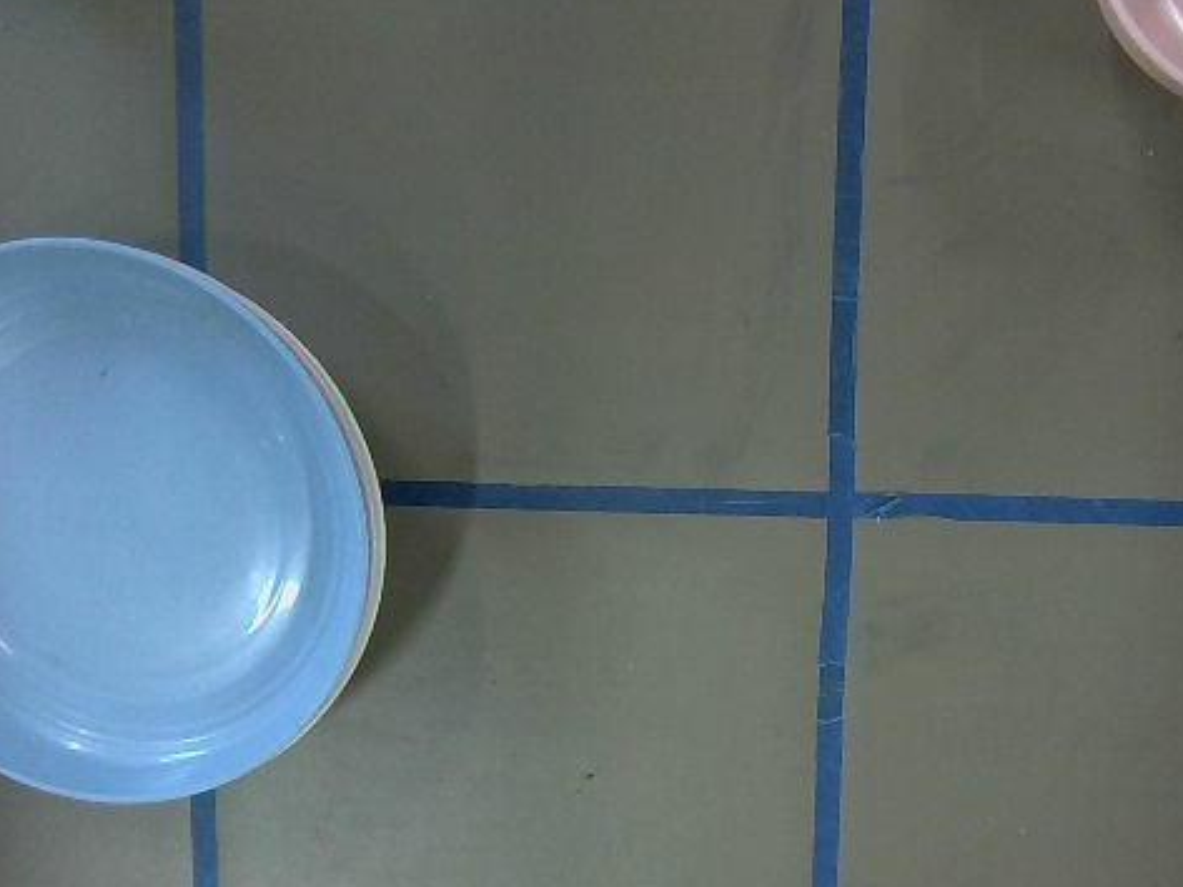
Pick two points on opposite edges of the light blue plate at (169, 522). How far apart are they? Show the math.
Physical size ≈ 19.6 cm
Edge pixels: (169, 261), (169, 798)
Size in pixels = 798 - 261 = 537 px
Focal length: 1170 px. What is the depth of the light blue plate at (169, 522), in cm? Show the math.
Depth = focal length * physical size / size in pixels = 1170 * 19.6 / 537 = 42.7 cm
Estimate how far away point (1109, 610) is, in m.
0.448
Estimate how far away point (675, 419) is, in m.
0.441
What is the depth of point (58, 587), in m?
0.443
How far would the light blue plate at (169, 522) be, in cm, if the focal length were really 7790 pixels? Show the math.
Depth = focal length * physical size / size in pixels = 7790 * 19.6 / 537 = 284.3 cm
